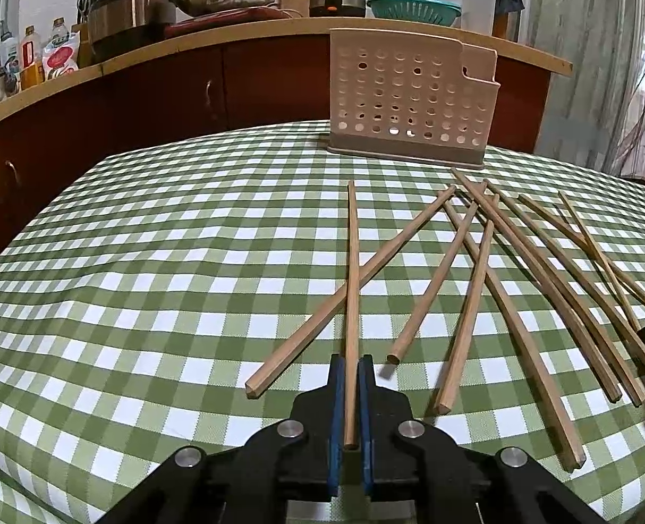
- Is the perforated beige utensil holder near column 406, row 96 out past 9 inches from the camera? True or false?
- True.
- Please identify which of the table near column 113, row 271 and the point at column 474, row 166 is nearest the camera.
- The table near column 113, row 271.
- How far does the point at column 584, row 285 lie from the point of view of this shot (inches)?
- 6.9 inches.
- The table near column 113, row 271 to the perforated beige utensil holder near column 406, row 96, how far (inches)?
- 12.2 inches.
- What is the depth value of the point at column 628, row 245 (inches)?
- 8.8 inches.
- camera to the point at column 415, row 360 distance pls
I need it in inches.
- 5.7 inches.
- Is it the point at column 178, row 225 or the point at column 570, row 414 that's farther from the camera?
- The point at column 178, row 225.
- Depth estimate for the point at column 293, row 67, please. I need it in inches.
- 23.9 inches.
